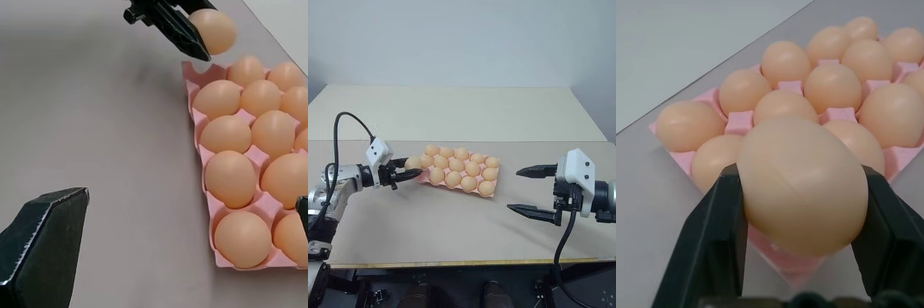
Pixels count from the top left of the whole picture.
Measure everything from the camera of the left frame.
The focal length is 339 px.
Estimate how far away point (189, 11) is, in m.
0.345
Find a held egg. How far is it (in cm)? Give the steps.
Position in the image: (213, 31)
Edge pixels: (201, 9), (228, 49)
Apparent size = sqrt((228 - 201)**2 + (49 - 9)**2) = 48 px
Physical size ~ 4.6 cm
Depth = focal length * physical size / apparent size = 339 * 4.6 / 48 = 32.5 cm
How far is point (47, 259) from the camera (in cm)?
6.8
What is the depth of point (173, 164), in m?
0.307
